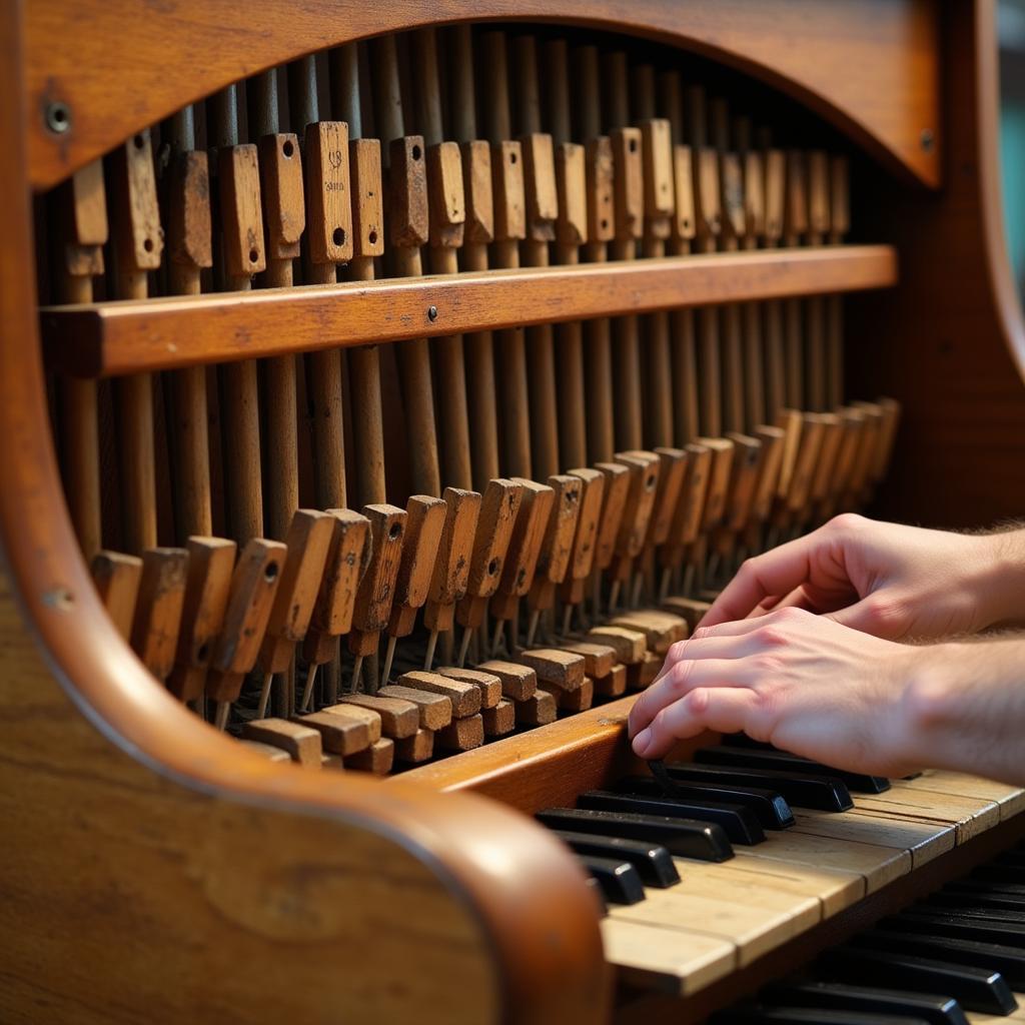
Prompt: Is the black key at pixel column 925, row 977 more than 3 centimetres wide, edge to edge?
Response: No.

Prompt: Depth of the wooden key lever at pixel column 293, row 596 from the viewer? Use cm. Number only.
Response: 97.0

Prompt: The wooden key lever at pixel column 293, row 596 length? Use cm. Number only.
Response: 8.5

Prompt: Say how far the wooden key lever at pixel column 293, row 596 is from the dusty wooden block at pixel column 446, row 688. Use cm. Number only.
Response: 8.4

